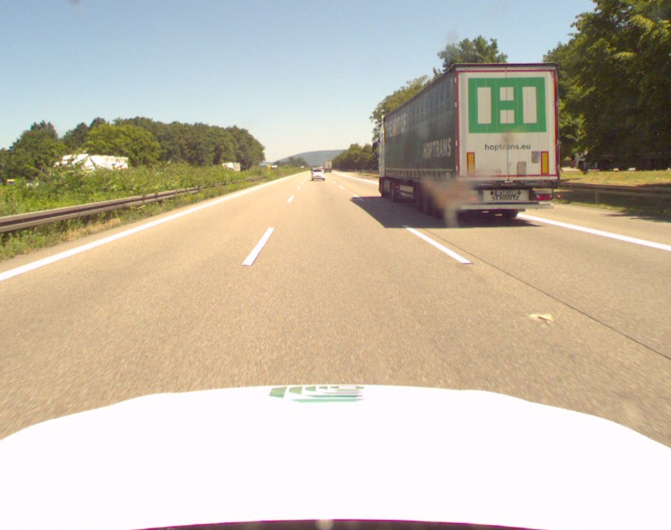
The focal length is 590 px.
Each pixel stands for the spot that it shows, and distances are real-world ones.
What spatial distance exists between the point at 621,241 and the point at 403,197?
42.5ft

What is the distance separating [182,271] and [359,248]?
3.71m

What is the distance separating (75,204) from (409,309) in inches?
487

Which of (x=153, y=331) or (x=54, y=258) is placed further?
(x=54, y=258)

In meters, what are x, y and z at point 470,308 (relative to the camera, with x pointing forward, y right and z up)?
(6.51, 1.41, -0.42)

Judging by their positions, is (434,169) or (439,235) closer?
(439,235)

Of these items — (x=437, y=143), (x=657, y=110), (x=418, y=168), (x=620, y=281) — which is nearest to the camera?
(x=620, y=281)

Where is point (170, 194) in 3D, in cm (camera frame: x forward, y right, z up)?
(2496, -720, 303)

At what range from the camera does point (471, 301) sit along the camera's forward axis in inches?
270

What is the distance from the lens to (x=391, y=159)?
25475 millimetres

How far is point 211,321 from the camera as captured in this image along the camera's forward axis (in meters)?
6.12

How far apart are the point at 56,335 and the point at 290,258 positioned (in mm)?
5125

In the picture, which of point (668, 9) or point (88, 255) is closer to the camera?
point (88, 255)

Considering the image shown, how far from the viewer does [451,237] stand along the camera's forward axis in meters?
12.7

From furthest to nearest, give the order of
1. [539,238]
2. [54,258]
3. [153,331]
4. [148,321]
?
[539,238], [54,258], [148,321], [153,331]

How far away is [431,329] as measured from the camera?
576 cm

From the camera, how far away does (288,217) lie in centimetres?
1894

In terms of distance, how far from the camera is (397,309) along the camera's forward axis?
6.52 metres

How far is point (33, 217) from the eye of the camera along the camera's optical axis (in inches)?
494

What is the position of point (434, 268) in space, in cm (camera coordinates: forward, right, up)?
(905, 146, 0)

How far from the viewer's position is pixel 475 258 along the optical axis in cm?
982

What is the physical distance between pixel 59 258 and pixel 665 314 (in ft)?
30.9

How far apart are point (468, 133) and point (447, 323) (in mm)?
8004
